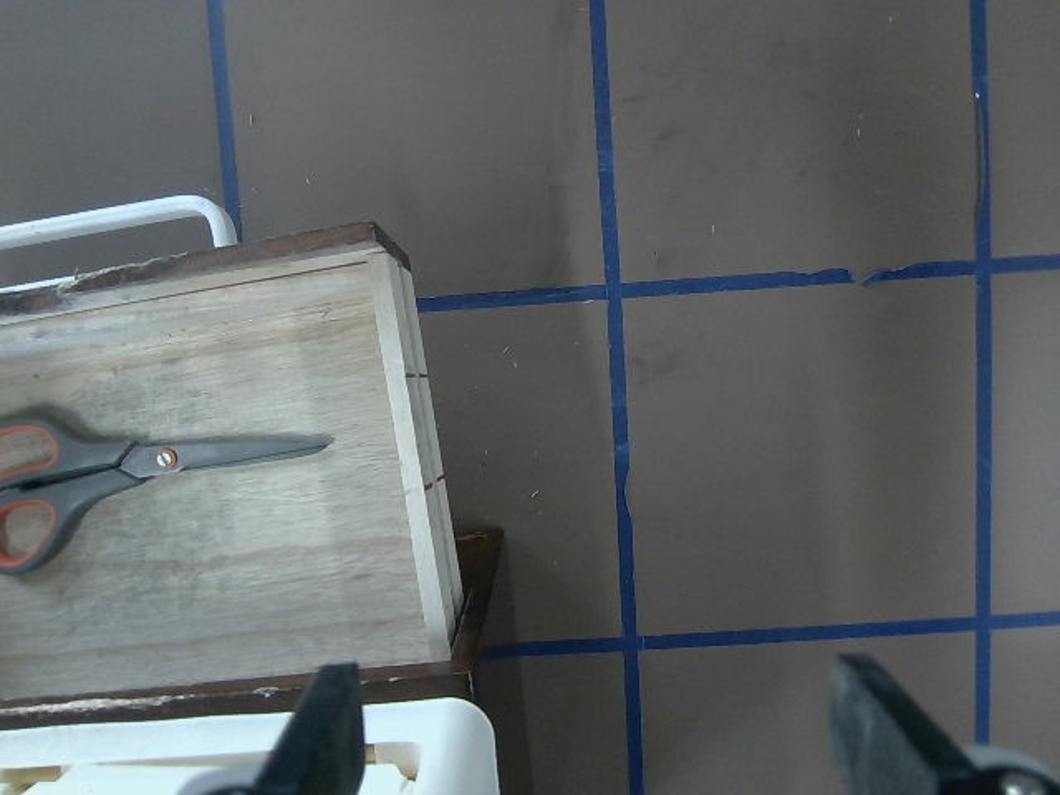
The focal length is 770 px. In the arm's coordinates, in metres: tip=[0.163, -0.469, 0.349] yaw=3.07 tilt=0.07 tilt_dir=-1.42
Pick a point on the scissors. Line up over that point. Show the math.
Scissors: pixel (57, 472)
Going straight down, the gripper lands at: (564, 467)
Error right in the picture ≈ -0.256 m
Error up in the picture ≈ 0.019 m
Picture right, in the arm's axes = (cos(yaw), sin(yaw)) = (cos(3.07), sin(3.07)) = (-0.997, 0.072)
Picture up, in the arm's axes = (-sin(yaw), cos(yaw)) = (-0.072, -0.997)
Move = error right × picture right + error up × picture up = -0.256 × (-0.997, 0.072) + 0.019 × (-0.072, -0.997) = (0.254, -0.037) m
New position = tip + move = (0.163, -0.469) + (0.254, -0.037) = (0.417, -0.506) m
Distance to move = √(0.254² + (-0.037)²) = 0.257 m
Lined up already (within 0.02 m)? 0.257 ≥ 0.02, so no
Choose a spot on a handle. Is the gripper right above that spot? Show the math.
Handle: pixel (42, 517)
Going straight down, the gripper lands at: (564, 467)
Error right in the picture ≈ -0.269 m
Error up in the picture ≈ -0.005 m
Picture right, in the arm's axes = (cos(yaw), sin(yaw)) = (cos(3.07), sin(3.07)) = (-0.997, 0.072)
Picture up, in the arm's axes = (-sin(yaw), cos(yaw)) = (-0.072, -0.997)
Move = error right × picture right + error up × picture up = -0.269 × (-0.997, 0.072) + (-0.005) × (-0.072, -0.997) = (0.269, -0.014) m
New position = tip + move = (0.163, -0.469) + (0.269, -0.014) = (0.432, -0.483) m
Distance to move = √(0.269² + (-0.014)²) = 0.269 m
Lined up (within 0.02 m)? 0.269 ≥ 0.02, so no
